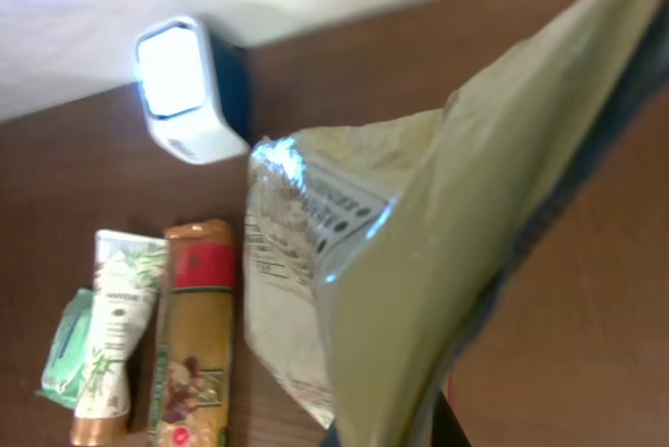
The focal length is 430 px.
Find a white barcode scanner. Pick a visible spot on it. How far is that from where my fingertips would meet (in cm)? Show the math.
Where the fingertips would meet: at (394, 392), depth ≈ 9.5 cm
White barcode scanner: at (190, 66), depth ≈ 41.6 cm
Ahead = object depth − fingertip depth = 41.6 − 9.5 = 32.1 cm
Right of the fingertips ≈ -20.1 cm
Down from the fingertips ≈ -20.1 cm
Straight-line distance = √(ahead² + right² + down²) = √(32.1² + (-20.1)² + (-20.1)²) = 42.9 cm
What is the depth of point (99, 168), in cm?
57.9
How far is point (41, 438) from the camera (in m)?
0.50
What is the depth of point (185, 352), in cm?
39.2
